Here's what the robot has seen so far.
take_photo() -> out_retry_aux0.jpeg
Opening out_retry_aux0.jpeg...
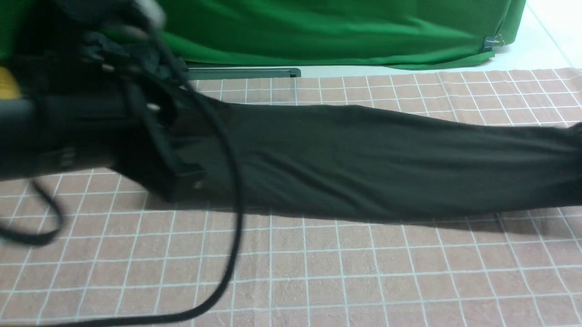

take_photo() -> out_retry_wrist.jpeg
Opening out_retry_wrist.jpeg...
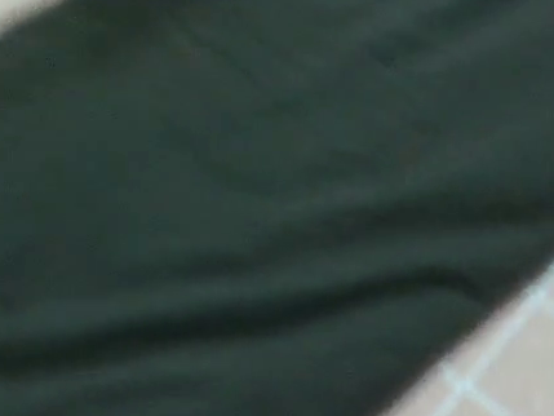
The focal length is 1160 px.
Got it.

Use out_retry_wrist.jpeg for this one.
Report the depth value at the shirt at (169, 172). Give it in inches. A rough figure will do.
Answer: 20 in
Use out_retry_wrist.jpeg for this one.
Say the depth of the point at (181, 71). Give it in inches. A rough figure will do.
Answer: 21 in
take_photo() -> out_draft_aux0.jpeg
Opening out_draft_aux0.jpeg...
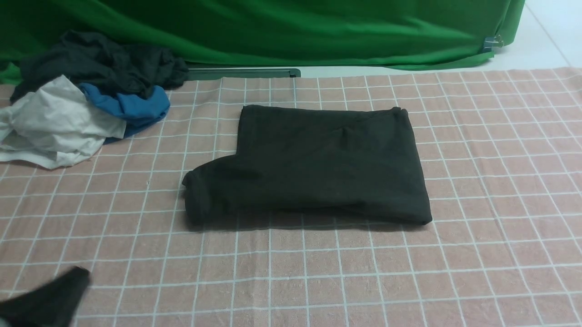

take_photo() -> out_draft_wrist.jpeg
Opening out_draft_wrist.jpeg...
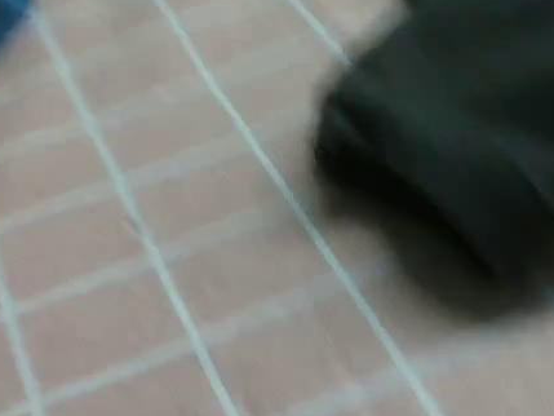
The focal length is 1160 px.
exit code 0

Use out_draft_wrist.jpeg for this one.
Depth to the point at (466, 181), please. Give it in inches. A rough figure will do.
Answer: 13 in
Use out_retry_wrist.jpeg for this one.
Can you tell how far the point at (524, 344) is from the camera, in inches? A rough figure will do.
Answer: 18 in
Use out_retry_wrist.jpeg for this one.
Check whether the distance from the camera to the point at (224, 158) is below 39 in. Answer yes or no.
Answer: yes
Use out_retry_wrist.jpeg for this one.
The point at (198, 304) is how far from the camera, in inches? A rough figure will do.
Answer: 18 in
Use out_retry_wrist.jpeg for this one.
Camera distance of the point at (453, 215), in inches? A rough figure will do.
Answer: 19 in
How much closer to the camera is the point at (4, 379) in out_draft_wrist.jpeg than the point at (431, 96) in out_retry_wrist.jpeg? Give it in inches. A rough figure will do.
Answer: 7 in
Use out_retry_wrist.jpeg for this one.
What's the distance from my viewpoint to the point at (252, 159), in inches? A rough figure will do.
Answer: 20 in
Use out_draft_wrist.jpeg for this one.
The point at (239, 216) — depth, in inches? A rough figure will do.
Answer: 15 in
